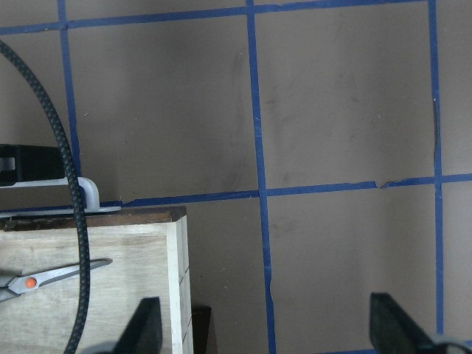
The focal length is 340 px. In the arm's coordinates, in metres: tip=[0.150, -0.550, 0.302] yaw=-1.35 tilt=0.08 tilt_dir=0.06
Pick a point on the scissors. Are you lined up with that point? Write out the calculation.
Scissors: at (13, 285)
Where the gripper would land: (245, 214)
Gap right in the image: about -0.239 m
Gap up in the image: about -0.051 m
Image right, in the arm's axes = (cos(yaw), sin(yaw)) = (cos(-1.35), sin(-1.35)) = (0.219, -0.976)
Image up, in the arm's axes = (-sin(yaw), cos(yaw)) = (0.976, 0.219)
Move = gap right * image right + gap up * image up = -0.239 * (0.219, -0.976) + (-0.051) * (0.976, 0.219) = (-0.102, 0.222) m
Target = tip + move = (0.150, -0.550) + (-0.102, 0.222) = (0.048, -0.328) m
Length of the move = sqrt((-0.102)^2 + 0.222^2) = 0.244 m
Lined up (within 0.02 m)? 0.244 >= 0.02, so no
